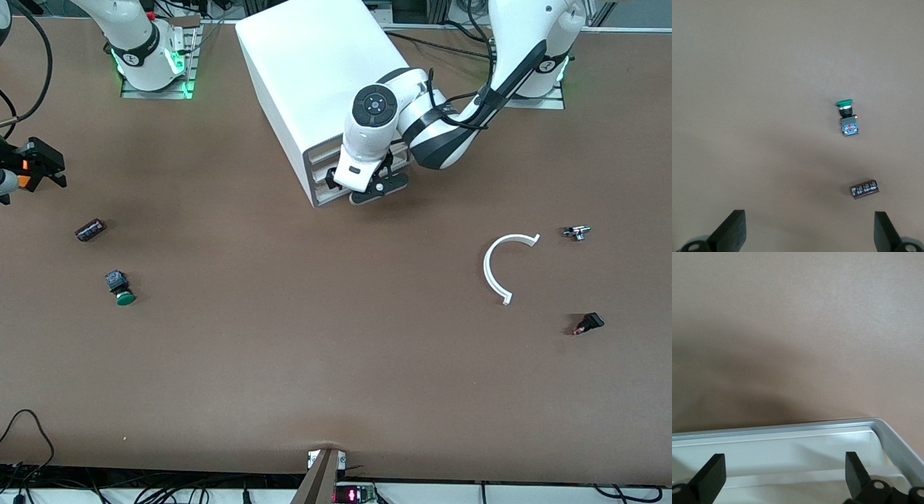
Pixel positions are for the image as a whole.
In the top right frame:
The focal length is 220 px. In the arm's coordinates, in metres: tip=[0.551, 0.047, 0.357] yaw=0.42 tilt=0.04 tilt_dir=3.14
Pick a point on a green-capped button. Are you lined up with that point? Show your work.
Green-capped button: at (847, 118)
Going straight down, the gripper lands at: (825, 146)
Gap right in the image ≈ 0.050 m
Gap up in the image ≈ 0.066 m
Image right, in the arm's axes = (cos(yaw), sin(yaw)) = (cos(0.42), sin(0.42)) = (0.913, 0.408)
Image up, in the arm's axes = (-sin(yaw), cos(yaw)) = (-0.408, 0.913)
Move = gap right × image right + gap up × image up = 0.050 × (0.913, 0.408) + 0.066 × (-0.408, 0.913) = (0.019, 0.081) m
Goal = tip + move = (0.551, 0.047) + (0.019, 0.081) = (0.570, 0.128) m
Length of the move = √(0.019² + 0.081²) = 0.083 m
Lined up (within 0.02 m)? 0.083 ≥ 0.02, so no
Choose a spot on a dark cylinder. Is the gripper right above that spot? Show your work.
Dark cylinder: at (865, 189)
Going straight down, the gripper lands at: (825, 146)
Gap right in the image ≈ 0.092 m
Gap up in the image ≈ -0.097 m
Image right, in the arm's axes = (cos(yaw), sin(yaw)) = (cos(0.42), sin(0.42)) = (0.913, 0.408)
Image up, in the arm's axes = (-sin(yaw), cos(yaw)) = (-0.408, 0.913)
Move = gap right × image right + gap up × image up = 0.092 × (0.913, 0.408) + (-0.097) × (-0.408, 0.913) = (0.124, -0.051) m
Goal = tip + move = (0.551, 0.047) + (0.124, -0.051) = (0.675, -0.004) m
Length of the move = √(0.124² + (-0.051)²) = 0.134 m
Lined up (within 0.02 m)? 0.134 ≥ 0.02, so no
